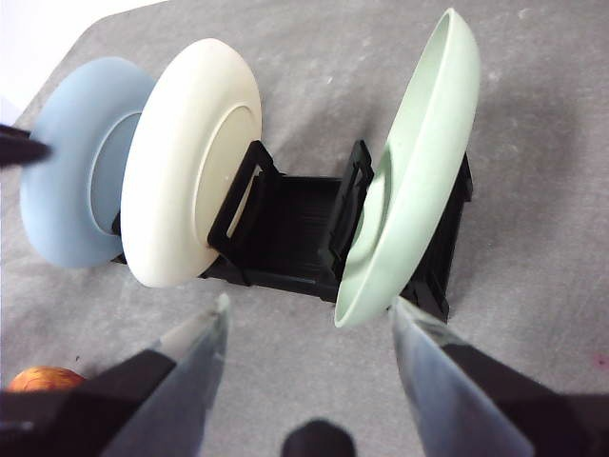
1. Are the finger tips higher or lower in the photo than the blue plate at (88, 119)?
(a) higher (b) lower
b
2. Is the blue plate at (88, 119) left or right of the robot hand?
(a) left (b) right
a
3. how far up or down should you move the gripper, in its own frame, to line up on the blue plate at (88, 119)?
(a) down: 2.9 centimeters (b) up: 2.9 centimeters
b
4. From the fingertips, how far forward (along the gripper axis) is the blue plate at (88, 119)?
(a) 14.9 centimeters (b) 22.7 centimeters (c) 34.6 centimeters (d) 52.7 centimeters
b
